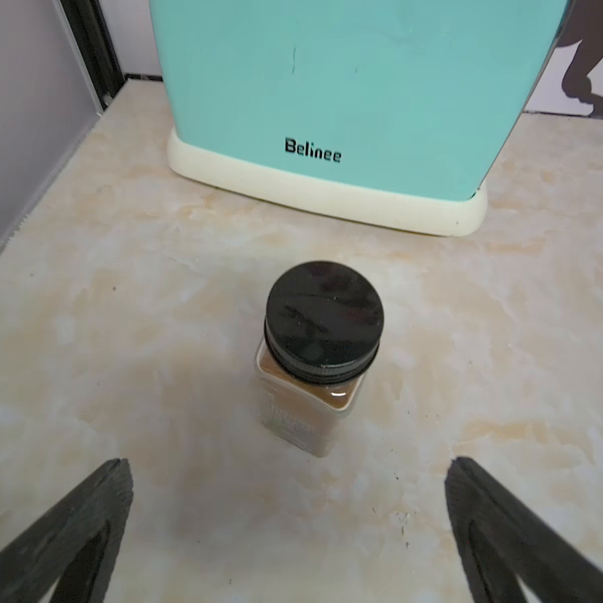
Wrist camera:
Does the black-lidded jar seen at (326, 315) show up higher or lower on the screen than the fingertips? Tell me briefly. The black-lidded jar seen at (326, 315) is higher in the image.
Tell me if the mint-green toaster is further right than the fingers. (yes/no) yes
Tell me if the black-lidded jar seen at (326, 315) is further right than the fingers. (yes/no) yes
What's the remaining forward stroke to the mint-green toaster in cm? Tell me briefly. 17.8 centimetres ahead.
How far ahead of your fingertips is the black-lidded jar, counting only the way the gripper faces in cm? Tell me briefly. The black-lidded jar: 3.8 centimetres.
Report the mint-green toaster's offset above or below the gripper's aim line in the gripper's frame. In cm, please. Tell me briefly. Go 8.7 centimetres up.
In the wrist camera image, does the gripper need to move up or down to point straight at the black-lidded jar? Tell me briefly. Head up to aim at the black-lidded jar.
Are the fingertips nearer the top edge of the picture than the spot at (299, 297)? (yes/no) No.
